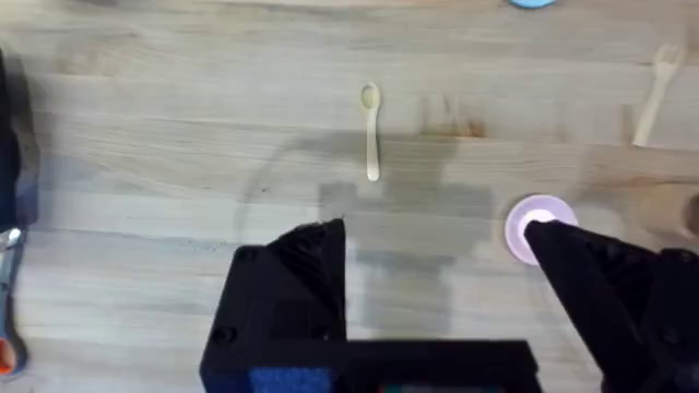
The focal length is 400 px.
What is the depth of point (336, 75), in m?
0.454
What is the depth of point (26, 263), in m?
0.485
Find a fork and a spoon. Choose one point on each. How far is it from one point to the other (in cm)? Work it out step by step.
Fork: pixel (668, 59), depth ~ 43.5 cm
Spoon: pixel (369, 91), depth ~ 45.3 cm
Gap across the image ~ 32.7 cm
Depth gap = 45.3 - 43.5 = 1.8 cm
Distance = sqrt(gap across the image**2 + depth gap**2) = sqrt(32.7**2 + 1.8**2) = 32.7 cm
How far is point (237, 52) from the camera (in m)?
0.458
